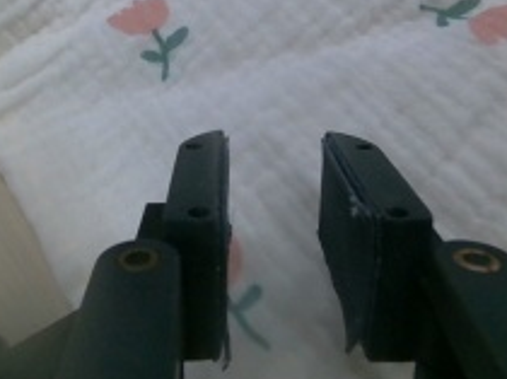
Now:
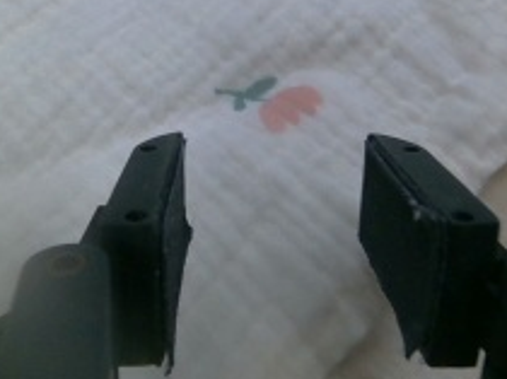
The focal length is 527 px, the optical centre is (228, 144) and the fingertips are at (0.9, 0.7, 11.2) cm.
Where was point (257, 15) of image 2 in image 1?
out of view
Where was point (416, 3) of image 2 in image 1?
out of view
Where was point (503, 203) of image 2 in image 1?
out of view
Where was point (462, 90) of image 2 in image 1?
out of view
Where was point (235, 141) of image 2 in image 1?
[446, 51]
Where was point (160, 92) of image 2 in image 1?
[366, 4]
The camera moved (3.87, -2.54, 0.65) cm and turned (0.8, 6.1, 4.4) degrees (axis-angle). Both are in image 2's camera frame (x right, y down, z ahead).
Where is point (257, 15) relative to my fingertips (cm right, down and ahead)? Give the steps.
Match in image 1: out of view, so can't triangulate
Depth by eye: about 15.8 cm
Right of the camera = (x - centre x) * depth / focal length = (257 - 228) * 15.8 / 527 = 0.9 cm
Down from the camera = (y - centre y) * depth / focal length = (15 - 144) * 15.8 / 527 = -3.9 cm
Offset = (right, down, depth) - fingertips = (0.9, -3.9, 15.8) - (0.9, 0.7, 11.2) = (0.0, -4.6, 4.6) cm
Would closing now pinch that exact spot? no
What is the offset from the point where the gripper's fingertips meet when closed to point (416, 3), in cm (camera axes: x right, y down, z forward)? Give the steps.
Match in image 1: out of view, so can't triangulate
Depth by eye: about 15.7 cm
Right of the camera = (x - centre x) * depth / focal length = (416 - 228) * 15.7 / 527 = 5.6 cm
Down from the camera = (y - centre y) * depth / focal length = (3 - 144) * 15.7 / 527 = -4.2 cm
Offset = (right, down, depth) - fingertips = (5.6, -4.2, 15.7) - (0.9, 0.7, 11.2) = (4.7, -4.9, 4.5) cm
Would closing now pinch that exact spot? no
